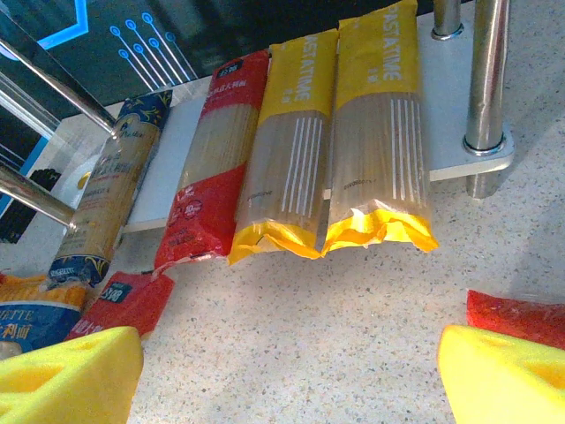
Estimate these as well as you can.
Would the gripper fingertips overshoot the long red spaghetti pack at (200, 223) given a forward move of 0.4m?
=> Yes.
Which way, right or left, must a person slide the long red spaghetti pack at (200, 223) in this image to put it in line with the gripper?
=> Right.
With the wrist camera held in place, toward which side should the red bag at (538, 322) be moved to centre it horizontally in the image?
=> Left.
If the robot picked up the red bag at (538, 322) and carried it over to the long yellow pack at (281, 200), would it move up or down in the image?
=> Up.
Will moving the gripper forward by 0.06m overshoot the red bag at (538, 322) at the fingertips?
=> No.
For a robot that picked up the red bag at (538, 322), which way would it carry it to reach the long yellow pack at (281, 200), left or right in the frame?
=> Left.
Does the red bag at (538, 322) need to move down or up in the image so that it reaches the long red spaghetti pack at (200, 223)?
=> Up.
